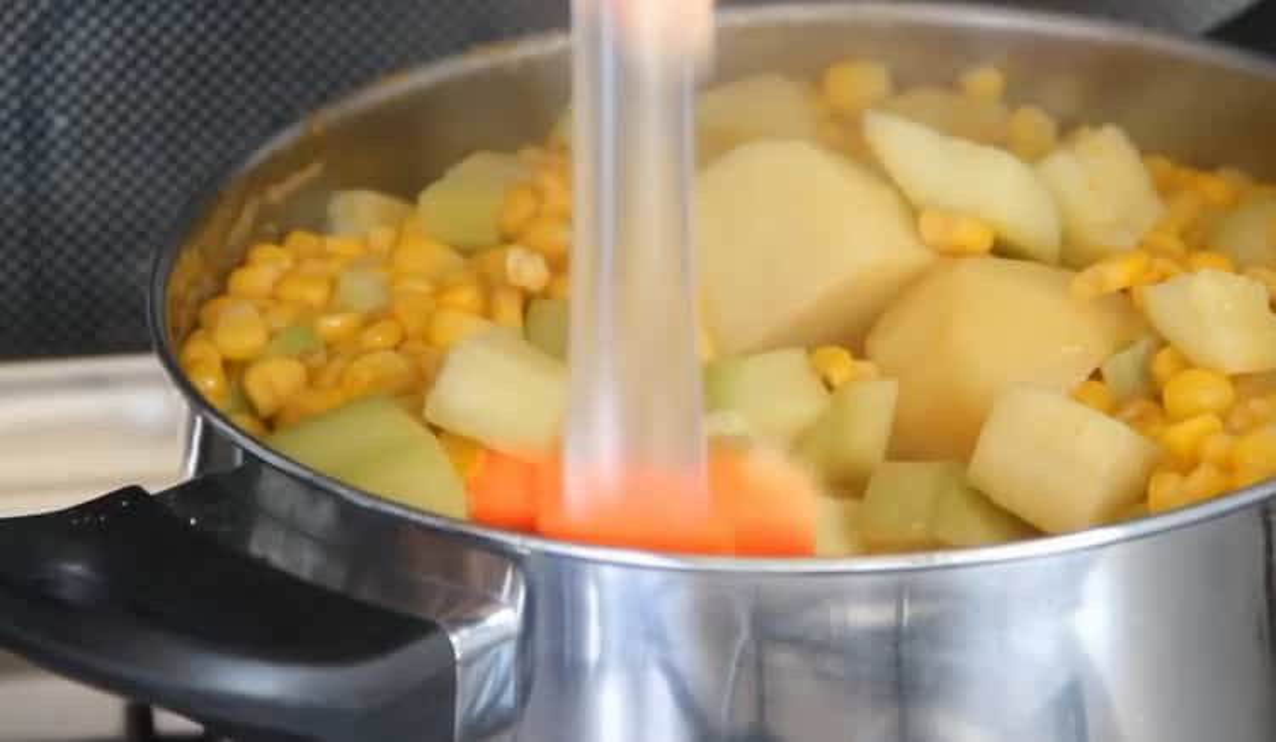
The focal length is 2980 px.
Quick sanity check: the yellow corn at (955, 234) more than 30 inches out from the camera? True or false?
False.
Quick sanity check: the potato chunk at (987, 348) more than 8 inches out from the camera? True or false?
True.
Quick sanity check: the point at (400, 254) more than 50 inches out from the camera? True or false?
False.
Quick sanity check: the point at (404, 102) more than 10 inches out from the camera? True or false?
True.
Quick sanity check: the point at (657, 26) more than 10 inches out from the camera? True or false?
True.
Quick sanity check: the point at (601, 240) more than 30 inches out from the camera? True or false?
False.
